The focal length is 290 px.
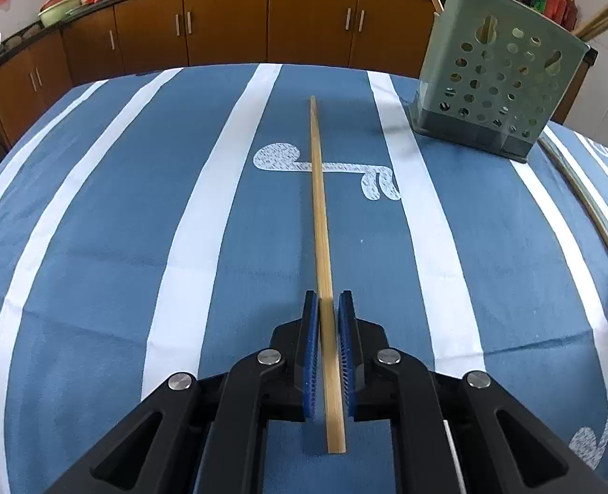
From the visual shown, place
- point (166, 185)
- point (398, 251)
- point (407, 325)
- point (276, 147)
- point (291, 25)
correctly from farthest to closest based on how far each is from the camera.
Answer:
1. point (291, 25)
2. point (276, 147)
3. point (166, 185)
4. point (398, 251)
5. point (407, 325)

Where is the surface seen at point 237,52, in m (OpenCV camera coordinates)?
(-0.322, -0.871, 1.079)

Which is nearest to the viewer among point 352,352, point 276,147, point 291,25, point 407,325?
point 352,352

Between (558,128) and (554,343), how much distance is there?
1.329 ft

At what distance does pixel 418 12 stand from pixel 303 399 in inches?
56.72

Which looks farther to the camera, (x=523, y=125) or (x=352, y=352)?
(x=523, y=125)

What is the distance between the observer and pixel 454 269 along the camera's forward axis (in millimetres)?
147

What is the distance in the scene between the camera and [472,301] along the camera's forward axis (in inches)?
5.33

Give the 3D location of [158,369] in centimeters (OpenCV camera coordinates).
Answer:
(-6.6, 5.5, 11.0)

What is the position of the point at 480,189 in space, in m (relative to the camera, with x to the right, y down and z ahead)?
(0.134, -0.043, 0.190)

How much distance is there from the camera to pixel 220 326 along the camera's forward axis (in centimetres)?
12.5

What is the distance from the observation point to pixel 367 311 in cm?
13.3

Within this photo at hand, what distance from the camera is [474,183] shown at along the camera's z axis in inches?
7.61

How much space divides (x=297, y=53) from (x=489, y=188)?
1244 mm

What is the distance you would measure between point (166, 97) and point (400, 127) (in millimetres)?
239

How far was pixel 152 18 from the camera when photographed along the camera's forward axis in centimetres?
87.4

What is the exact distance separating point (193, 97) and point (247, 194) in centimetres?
16.0

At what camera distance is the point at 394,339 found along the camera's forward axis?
4.88 inches

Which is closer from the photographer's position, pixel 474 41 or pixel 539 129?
pixel 474 41

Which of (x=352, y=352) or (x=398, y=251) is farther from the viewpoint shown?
(x=398, y=251)

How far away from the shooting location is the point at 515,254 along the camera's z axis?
0.506 ft

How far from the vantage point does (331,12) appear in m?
0.937

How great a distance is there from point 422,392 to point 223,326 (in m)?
0.092
